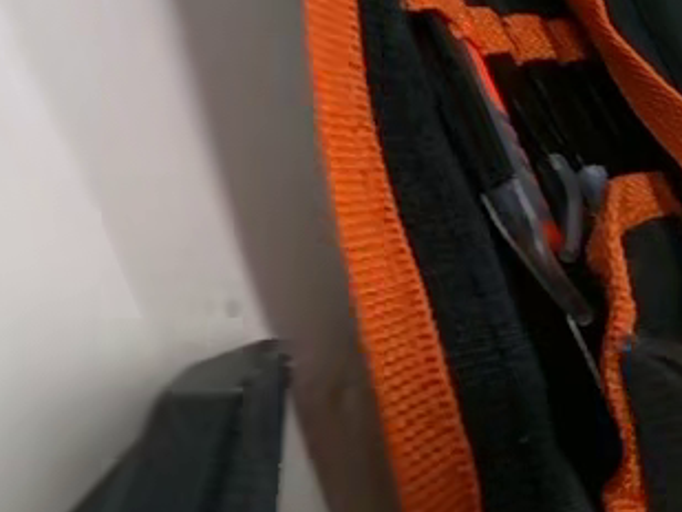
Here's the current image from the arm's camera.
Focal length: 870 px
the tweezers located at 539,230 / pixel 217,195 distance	2 inches
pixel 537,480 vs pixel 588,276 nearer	Pixel 537,480
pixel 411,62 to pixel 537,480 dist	2 inches
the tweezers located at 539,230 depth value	5 inches
